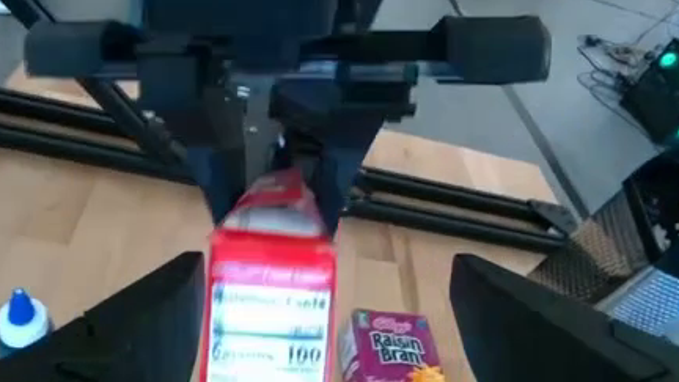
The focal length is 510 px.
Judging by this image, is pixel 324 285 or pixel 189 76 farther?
pixel 189 76

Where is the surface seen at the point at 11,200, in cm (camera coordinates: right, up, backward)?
(-31.1, -0.9, -45.3)

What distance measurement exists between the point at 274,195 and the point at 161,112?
1.99 inches

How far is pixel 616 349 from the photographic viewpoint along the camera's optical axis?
70mm

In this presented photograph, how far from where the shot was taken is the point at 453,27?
0.545 feet

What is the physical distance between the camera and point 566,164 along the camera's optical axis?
8.912 ft

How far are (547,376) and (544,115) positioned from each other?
3.224 m

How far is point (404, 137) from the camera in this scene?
752 millimetres

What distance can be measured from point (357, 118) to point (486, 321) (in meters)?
0.098

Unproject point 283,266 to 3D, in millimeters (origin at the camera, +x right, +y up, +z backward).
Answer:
(-17, -22, -150)

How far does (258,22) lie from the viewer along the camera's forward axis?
5.11 inches

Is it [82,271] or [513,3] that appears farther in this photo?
[513,3]

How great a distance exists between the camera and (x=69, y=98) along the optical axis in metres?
0.572

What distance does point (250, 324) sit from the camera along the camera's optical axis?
152 millimetres

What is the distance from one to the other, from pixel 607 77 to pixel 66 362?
425.9 cm

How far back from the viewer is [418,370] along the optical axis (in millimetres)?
428

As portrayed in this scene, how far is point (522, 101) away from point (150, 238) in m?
2.963

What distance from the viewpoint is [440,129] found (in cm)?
256.6

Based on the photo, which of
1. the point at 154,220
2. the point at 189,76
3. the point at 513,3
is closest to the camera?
the point at 189,76

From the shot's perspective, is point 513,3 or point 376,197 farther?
point 513,3

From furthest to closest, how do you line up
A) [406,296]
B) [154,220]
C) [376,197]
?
[376,197] > [406,296] > [154,220]

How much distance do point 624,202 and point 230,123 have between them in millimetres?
402

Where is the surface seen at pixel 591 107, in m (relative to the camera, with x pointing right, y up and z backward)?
(1.561, 0.520, -3.354)
